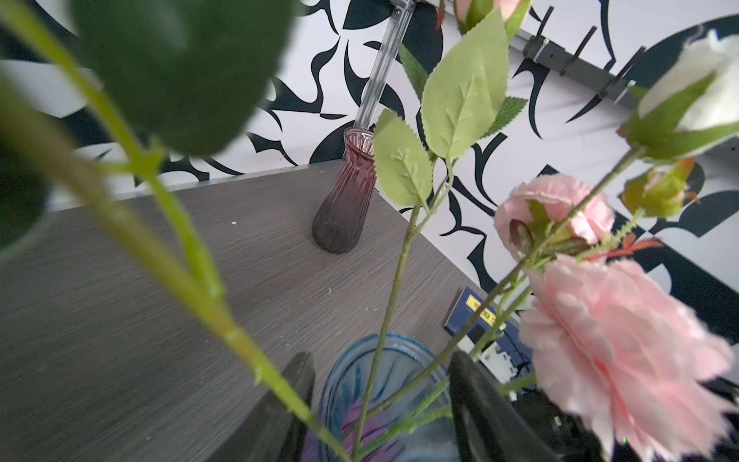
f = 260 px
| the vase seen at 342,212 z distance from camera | 480 millimetres |
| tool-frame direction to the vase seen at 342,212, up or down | down |
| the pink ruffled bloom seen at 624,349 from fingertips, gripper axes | right: 88 millimetres, up: 9 millimetres, forward: 0 millimetres |
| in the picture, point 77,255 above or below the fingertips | above |
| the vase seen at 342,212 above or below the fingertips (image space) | above |
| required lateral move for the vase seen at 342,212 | left |
